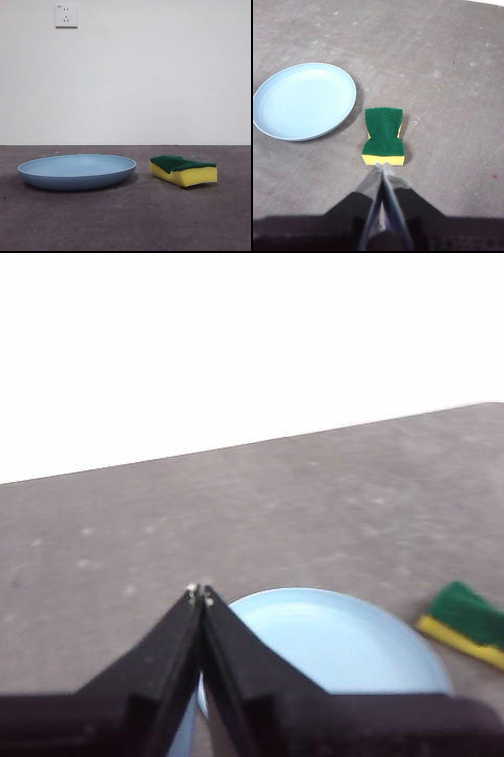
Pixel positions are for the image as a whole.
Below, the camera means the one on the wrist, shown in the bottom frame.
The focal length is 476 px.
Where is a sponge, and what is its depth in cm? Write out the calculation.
Location: (476, 628)
Opposite edges: (470, 655), (495, 607)
Span in the image = sqrt((495 - 470)^2 + (655 - 607)^2) = 54 px
True span: about 4.8 cm
Distance from the camera = focal length * true span / span in the image = 476 * 4.8 / 54 = 42.3 cm
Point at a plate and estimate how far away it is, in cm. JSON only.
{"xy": [334, 639], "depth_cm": 44.3}
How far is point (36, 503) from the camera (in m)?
0.692
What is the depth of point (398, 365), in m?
0.914
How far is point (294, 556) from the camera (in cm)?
56.7
